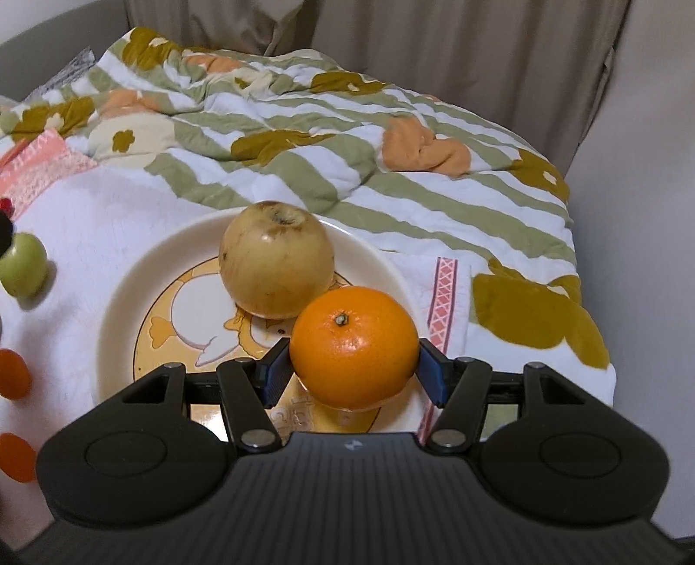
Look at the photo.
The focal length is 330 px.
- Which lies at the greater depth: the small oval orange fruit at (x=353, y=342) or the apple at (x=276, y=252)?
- The apple.
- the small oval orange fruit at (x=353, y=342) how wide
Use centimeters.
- My estimate is 5.0 cm.
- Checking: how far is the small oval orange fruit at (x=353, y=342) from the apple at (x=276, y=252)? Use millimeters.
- They're about 76 mm apart.
